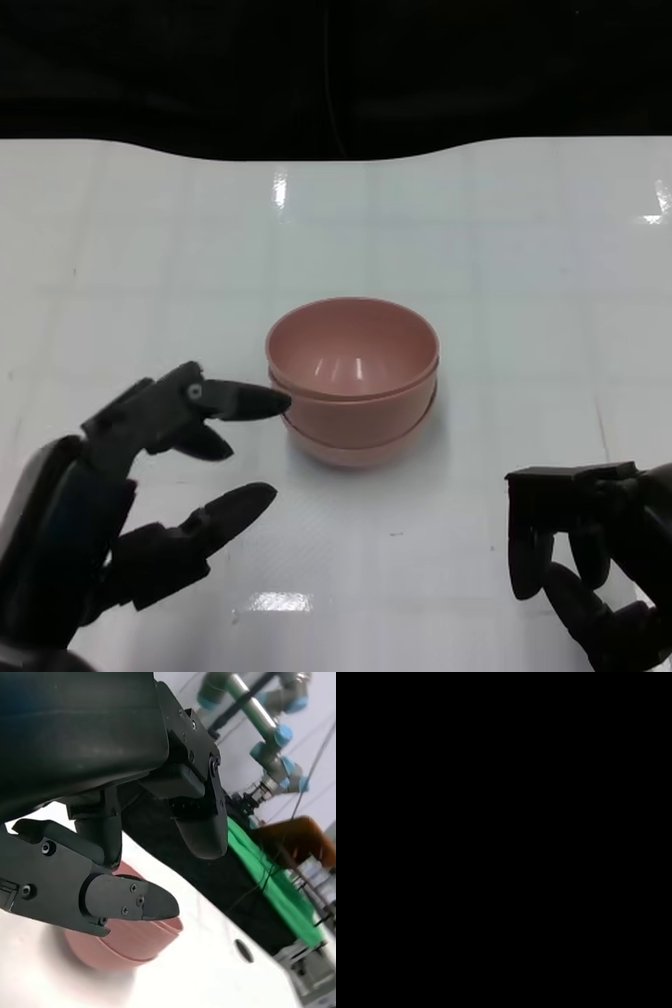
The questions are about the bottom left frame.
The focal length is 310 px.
From the lens, the green cloth at 273,876 is about 1054 mm away.
Depth comparison of pixel 316,971 and pixel 297,953: the farther is pixel 316,971.
The z-distance from the camera to pixel 111,964 is 291 mm.
Going straight from the green cloth at 273,876 to pixel 316,971 covers 1816 mm.
The Euclidean distance from pixel 80,982 to pixel 162,868 measures 369 mm.
From the camera's viewpoint, the closer of pixel 162,868 and pixel 234,809 is pixel 162,868.
Of pixel 299,843 and pixel 80,982, the shallower in depth is pixel 80,982.
As the crow flies, pixel 234,809 to pixel 111,964 is 1121 mm.
